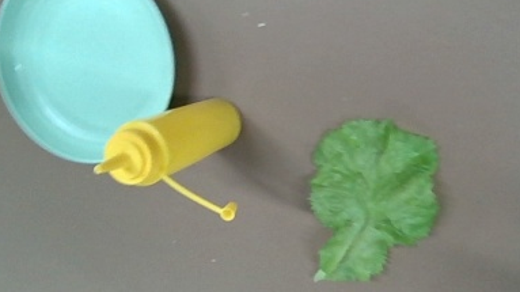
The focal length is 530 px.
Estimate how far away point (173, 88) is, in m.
0.509
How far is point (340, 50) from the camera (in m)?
0.463
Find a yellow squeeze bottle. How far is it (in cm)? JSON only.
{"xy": [167, 140], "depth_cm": 37.6}
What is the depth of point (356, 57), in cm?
46.1
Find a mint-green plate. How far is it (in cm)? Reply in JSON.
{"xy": [80, 57], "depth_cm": 52.4}
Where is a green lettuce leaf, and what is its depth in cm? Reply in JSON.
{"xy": [375, 197], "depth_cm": 46.8}
